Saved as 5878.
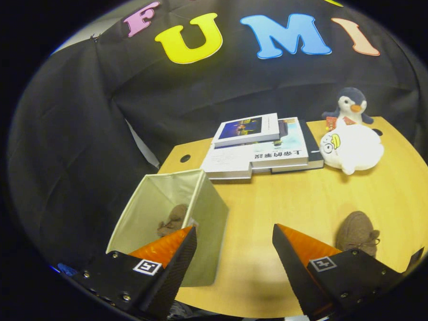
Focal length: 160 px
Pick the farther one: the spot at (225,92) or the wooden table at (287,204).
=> The spot at (225,92)
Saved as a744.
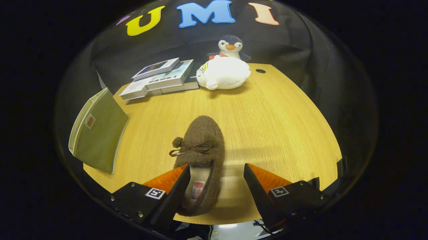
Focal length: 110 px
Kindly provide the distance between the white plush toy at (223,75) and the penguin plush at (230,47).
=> About 18.0 centimeters
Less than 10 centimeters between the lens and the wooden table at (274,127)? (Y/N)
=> N
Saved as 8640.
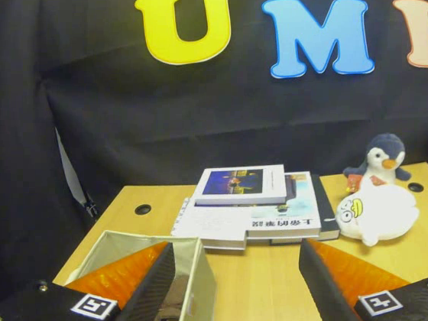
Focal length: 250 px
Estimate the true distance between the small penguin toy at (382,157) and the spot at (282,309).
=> About 45.8 centimeters
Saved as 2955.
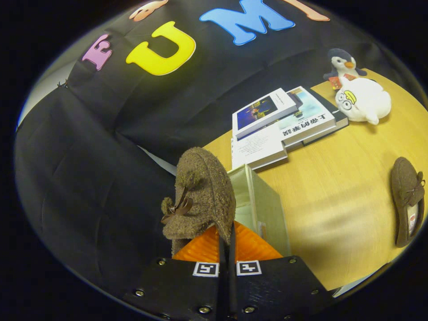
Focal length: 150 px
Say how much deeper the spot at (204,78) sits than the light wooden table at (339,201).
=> About 37.3 centimeters
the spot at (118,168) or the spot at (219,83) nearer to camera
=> The spot at (219,83)
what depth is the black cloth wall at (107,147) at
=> About 74.8 centimeters
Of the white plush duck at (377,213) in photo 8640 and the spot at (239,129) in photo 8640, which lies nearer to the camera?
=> The white plush duck at (377,213) in photo 8640
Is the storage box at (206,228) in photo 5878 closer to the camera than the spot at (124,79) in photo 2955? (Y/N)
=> Y
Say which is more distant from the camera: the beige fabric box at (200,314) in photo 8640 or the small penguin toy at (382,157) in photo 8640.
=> The small penguin toy
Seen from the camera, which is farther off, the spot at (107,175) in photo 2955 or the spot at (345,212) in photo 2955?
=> The spot at (107,175) in photo 2955
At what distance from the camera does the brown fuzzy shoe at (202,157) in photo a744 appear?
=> About 16.7 centimeters
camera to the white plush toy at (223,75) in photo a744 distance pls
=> About 32.0 centimeters
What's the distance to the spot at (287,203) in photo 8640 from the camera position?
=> About 57.9 centimeters
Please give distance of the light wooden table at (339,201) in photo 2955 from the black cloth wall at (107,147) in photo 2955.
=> About 111.0 centimeters
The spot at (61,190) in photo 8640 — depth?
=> About 91.0 centimeters
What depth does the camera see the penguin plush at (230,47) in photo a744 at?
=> About 33.1 centimeters
